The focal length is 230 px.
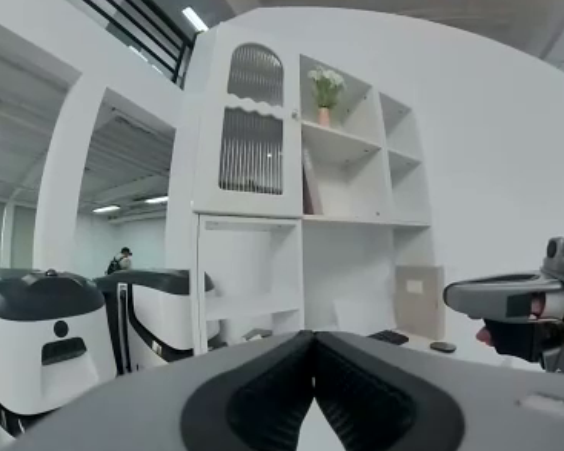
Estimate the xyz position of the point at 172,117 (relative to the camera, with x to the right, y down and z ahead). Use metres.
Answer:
(-1.042, -1.009, 1.992)

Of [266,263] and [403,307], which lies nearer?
[403,307]

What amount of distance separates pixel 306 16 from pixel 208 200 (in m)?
2.11

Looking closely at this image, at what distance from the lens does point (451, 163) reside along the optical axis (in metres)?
0.88

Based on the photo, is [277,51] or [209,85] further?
[277,51]

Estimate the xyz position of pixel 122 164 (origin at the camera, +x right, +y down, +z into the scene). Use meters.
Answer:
(-2.450, -0.907, 3.169)

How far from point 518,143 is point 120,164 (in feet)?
14.21

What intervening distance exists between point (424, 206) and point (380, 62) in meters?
0.98

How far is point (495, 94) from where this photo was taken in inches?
30.73

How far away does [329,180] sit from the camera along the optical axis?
1036 millimetres

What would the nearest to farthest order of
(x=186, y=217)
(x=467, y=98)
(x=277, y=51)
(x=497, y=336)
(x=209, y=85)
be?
(x=497, y=336), (x=209, y=85), (x=277, y=51), (x=467, y=98), (x=186, y=217)

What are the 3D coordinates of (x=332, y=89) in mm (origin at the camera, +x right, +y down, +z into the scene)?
(189, -533, 811)

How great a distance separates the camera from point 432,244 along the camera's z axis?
3.079 ft

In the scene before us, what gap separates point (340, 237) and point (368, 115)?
666 mm

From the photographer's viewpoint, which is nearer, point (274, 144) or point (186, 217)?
point (274, 144)

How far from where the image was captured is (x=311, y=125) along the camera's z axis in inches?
28.52

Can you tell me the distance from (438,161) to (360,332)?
87.3 centimetres

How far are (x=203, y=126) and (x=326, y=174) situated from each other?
24.28 inches

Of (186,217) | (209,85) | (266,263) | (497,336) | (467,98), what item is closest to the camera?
(497,336)

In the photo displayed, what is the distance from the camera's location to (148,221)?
530.8 cm

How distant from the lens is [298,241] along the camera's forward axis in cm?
66.3

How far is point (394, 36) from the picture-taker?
3.931 feet

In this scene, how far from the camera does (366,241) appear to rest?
1.23 m
